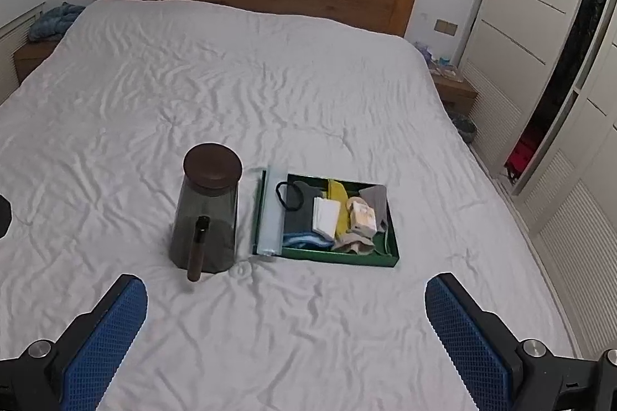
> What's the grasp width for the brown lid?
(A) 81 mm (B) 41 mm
(A)
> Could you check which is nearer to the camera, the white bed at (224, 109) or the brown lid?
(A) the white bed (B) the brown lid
(B)
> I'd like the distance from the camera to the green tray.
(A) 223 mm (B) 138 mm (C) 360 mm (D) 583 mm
(D)
